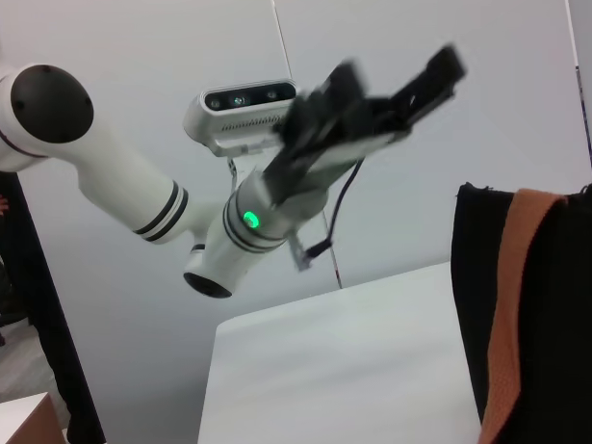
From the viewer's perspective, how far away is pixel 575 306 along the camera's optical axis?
0.990 ft

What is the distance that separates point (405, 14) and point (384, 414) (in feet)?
1.752

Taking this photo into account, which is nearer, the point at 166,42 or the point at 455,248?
the point at 455,248

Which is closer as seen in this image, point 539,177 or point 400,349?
point 400,349

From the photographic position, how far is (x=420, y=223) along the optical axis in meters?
0.849

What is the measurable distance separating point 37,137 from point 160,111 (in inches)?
13.34

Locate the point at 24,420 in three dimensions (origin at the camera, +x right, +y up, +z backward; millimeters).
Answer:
(-589, -431, -1285)

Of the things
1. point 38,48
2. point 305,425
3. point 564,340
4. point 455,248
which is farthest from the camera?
point 38,48

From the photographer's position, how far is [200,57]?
78.2cm

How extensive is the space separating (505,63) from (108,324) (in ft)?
2.208

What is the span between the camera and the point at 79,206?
0.812 m

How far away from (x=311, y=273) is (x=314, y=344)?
0.571ft

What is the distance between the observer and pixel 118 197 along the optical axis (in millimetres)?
519

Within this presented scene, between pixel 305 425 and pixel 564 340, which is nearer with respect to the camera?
pixel 564 340

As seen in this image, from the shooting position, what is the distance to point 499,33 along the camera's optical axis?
2.650 feet

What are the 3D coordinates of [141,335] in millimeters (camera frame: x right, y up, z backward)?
(-224, -165, -854)

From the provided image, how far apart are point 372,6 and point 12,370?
2626 millimetres

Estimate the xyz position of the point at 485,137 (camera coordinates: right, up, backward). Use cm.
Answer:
(27.1, 12.1, -83.3)

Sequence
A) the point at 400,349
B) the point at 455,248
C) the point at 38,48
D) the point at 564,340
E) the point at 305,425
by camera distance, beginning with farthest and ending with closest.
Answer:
the point at 38,48 > the point at 400,349 > the point at 305,425 > the point at 455,248 > the point at 564,340

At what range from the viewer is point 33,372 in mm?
2655

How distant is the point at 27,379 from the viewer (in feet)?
8.464

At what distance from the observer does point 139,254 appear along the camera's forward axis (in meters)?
0.830

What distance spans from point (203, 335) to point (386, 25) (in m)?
0.510
